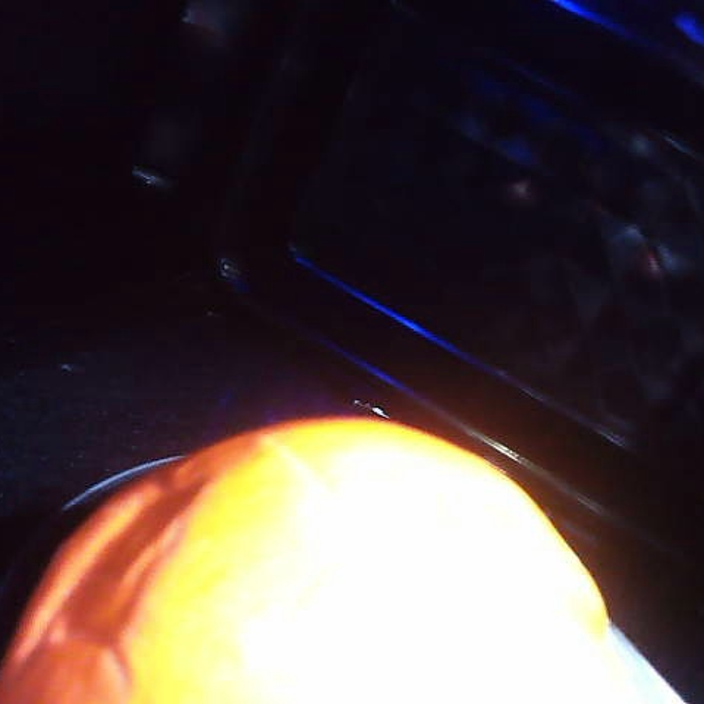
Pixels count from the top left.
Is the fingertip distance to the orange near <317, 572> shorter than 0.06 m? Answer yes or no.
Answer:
Yes
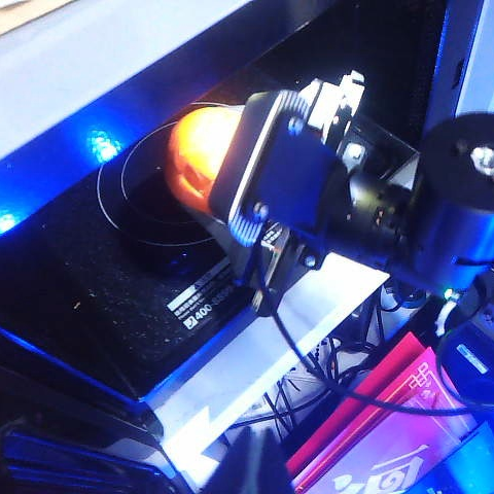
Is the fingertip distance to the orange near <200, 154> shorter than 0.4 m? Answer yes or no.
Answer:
Yes
